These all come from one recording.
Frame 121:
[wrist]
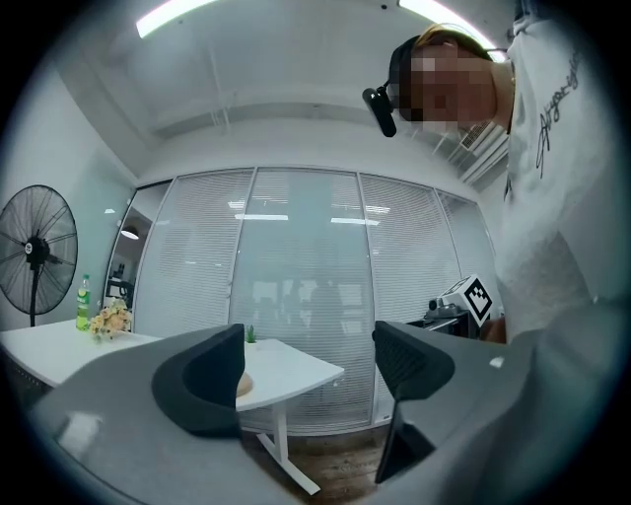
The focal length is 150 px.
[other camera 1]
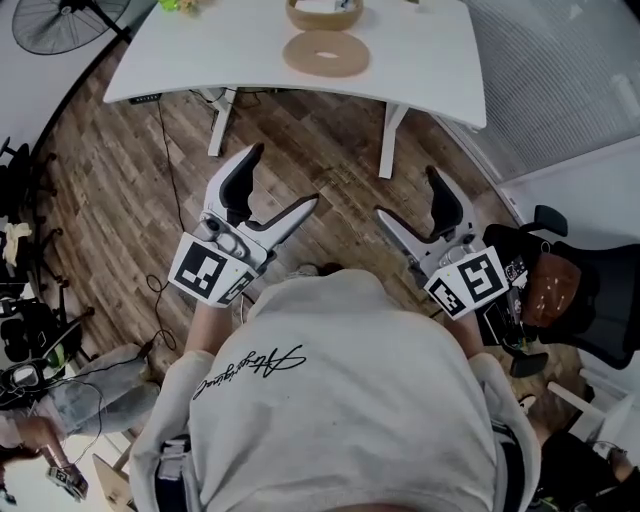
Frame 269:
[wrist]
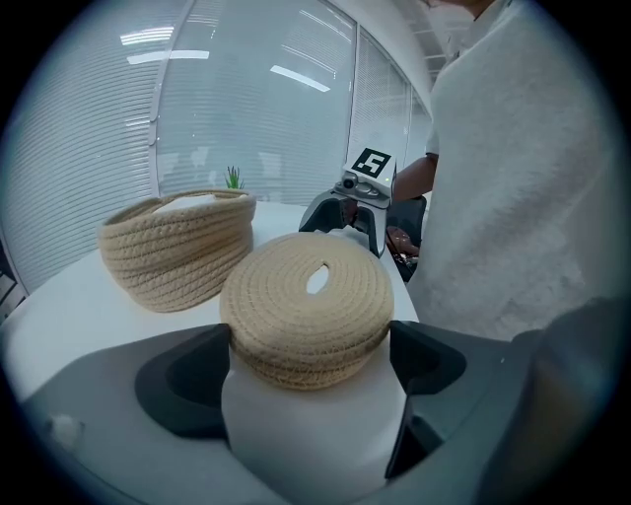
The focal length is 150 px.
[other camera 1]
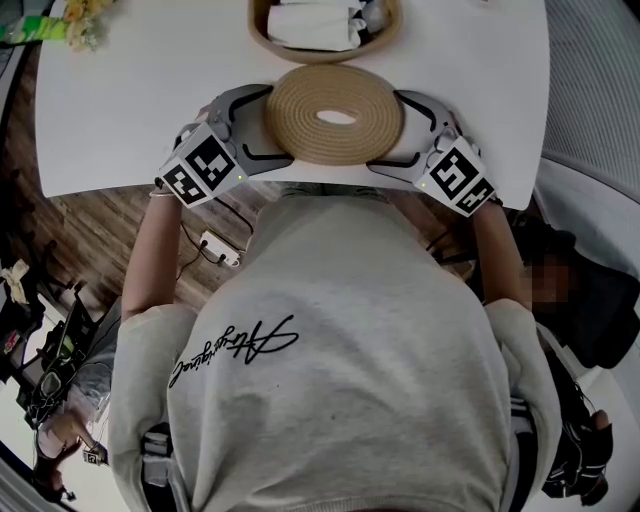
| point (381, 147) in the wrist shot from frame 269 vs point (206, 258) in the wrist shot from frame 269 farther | point (381, 147) in the wrist shot from frame 269 |
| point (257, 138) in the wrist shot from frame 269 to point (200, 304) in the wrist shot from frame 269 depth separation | 18.1 inches |
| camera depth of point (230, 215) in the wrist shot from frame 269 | 4.9 inches |
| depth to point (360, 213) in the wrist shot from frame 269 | 10.1 inches |
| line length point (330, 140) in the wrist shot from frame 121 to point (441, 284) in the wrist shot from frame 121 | 80.9 inches |
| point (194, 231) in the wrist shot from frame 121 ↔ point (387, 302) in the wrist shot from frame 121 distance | 70.2 inches |
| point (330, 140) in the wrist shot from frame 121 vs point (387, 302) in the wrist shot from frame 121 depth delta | 22.7 inches |
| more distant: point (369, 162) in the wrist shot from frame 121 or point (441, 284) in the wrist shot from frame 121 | point (369, 162) in the wrist shot from frame 121 |
